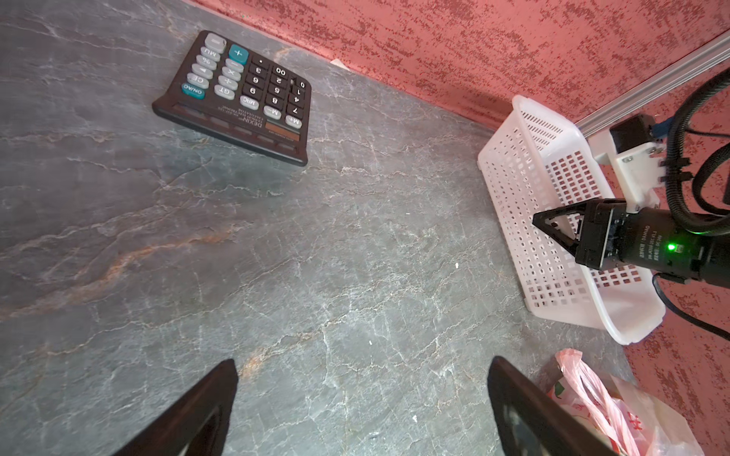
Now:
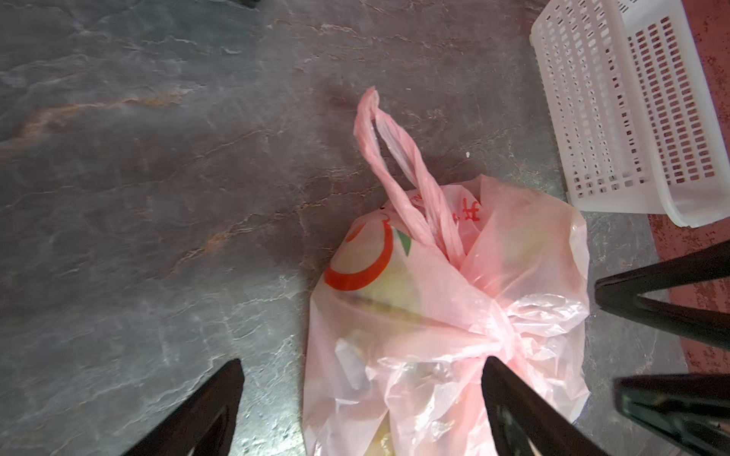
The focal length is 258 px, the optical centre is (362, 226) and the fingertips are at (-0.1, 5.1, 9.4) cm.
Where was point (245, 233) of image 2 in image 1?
[277, 355]
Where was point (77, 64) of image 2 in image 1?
[157, 213]
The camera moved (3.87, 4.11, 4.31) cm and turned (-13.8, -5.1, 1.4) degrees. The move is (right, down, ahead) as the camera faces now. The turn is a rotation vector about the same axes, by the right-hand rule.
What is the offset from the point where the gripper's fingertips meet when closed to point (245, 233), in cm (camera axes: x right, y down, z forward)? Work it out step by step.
In image 1: (277, 355)
Lens distortion: small
Corrected for the turn = (277, 355) rotated by (13.8, 5.1, -1.4) degrees = (310, 284)
Shift in x = 310 - 245 = 65 px
Pixels from centre = 310 - 362 = -52 px
Depth = (focal length * move right - pixels from centre * move ahead) / shift = (258 * 3.87 - (-52) * 4.31) / 65 = (998.46 - (-224.12)) / 65 = 1222.58 / 65 = 18.8 cm
Right of the camera = (x - centre x) * depth / focal length = (245 - 362) * 18.8 / 258 = -8.5 cm
Down from the camera = (y - centre y) * depth / focal length = (233 - 226) * 18.8 / 258 = 0.5 cm
Offset = (right, down, depth) - fingertips = (-8.5, 0.5, 18.8) - (-0.1, 5.1, 9.4) = (-8.4, -4.6, 9.4) cm
Between the fingers? no
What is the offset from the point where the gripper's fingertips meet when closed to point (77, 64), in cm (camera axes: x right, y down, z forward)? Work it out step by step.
In image 1: (157, 213)
Lens distortion: small
Corrected for the turn = (157, 213) rotated by (13.8, 5.1, -1.4) degrees = (184, 156)
Shift in x = 184 - 77 = 107 px
Pixels from centre = 184 - 362 = -178 px
Depth = (focal length * move right - pixels from centre * move ahead) / shift = (258 * 3.87 - (-178) * 4.31) / 107 = (998.46 - (-767.18)) / 107 = 1765.64 / 107 = 16.5 cm
Right of the camera: about -18.3 cm
Down from the camera: about -9.8 cm
Offset = (right, down, depth) - fingertips = (-18.3, -9.8, 16.5) - (-0.1, 5.1, 9.4) = (-18.2, -14.9, 7.1) cm
Between the fingers? no
